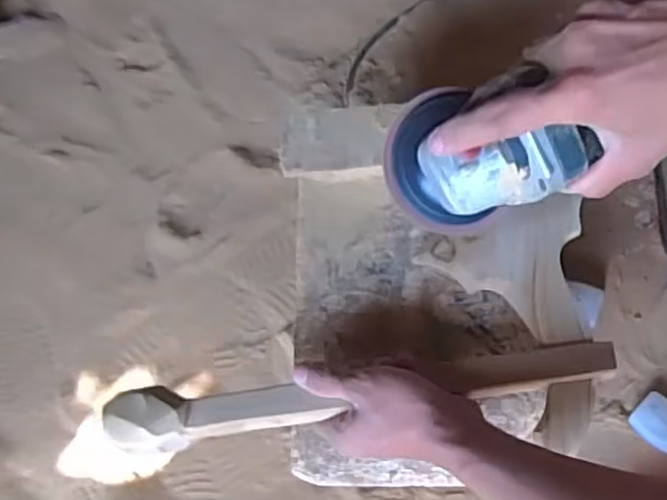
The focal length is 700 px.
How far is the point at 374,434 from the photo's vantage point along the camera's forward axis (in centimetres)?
48.2

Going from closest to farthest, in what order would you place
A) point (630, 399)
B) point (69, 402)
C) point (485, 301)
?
point (485, 301)
point (630, 399)
point (69, 402)

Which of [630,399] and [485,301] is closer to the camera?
[485,301]

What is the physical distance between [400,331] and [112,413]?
0.22m

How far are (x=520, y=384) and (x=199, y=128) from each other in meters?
0.53

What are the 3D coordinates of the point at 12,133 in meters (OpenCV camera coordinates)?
(-0.354, -0.123, 0.941)

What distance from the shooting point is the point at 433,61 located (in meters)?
0.86

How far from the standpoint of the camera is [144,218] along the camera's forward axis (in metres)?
0.87

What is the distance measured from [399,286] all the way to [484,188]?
18.4 cm

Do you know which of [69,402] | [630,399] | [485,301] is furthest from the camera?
[69,402]

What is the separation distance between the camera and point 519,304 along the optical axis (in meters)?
0.53

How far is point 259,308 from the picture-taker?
799 millimetres

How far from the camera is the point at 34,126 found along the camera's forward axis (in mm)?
937

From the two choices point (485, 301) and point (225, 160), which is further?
point (225, 160)

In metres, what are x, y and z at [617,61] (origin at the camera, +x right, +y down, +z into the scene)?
(0.148, -0.097, 0.358)

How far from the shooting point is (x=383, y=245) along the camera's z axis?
1.983ft

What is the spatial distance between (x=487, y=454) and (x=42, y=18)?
0.81m

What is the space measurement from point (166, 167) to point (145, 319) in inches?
7.09

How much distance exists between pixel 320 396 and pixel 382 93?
448 mm

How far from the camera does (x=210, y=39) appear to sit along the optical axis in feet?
3.05

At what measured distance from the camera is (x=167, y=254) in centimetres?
84.0

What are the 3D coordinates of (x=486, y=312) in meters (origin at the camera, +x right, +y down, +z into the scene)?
(0.127, 0.051, 0.562)
